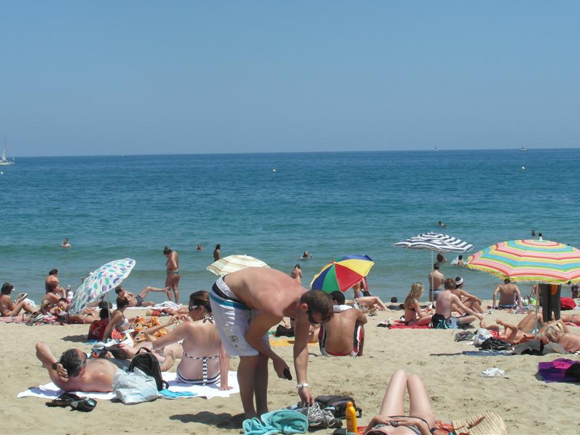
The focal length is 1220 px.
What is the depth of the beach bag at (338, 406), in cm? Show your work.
Edges: (315, 402), (355, 400)
True size ≈ 28.0 cm
Size in pixels = √((355 - 315)² + (402 - 400)²) = 40 px
Depth = focal length × true size / size in pixels = 1220 × 28.0 / 40 = 854.0 cm
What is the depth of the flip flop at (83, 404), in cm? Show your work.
Edges: (69, 404), (96, 404)
True size ≈ 20.4 cm
Size in pixels = 96 - 69 = 27 px
Depth = focal length × true size / size in pixels = 1220 × 20.4 / 27 = 921.8 cm
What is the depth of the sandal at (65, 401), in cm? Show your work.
Edges: (46, 405), (79, 396)
True size ≈ 30.3 cm
Size in pixels = √((79 - 46)² + (405 - 396)²) = 34 px
Depth = focal length × true size / size in pixels = 1220 × 30.3 / 34 = 1087.2 cm
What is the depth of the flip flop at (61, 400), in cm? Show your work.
Edges: (46, 405), (80, 396)
True size ≈ 30.4 cm
Size in pixels = √((80 - 46)² + (405 - 396)²) = 35 px
Depth = focal length × true size / size in pixels = 1220 × 30.4 / 35 = 1059.7 cm
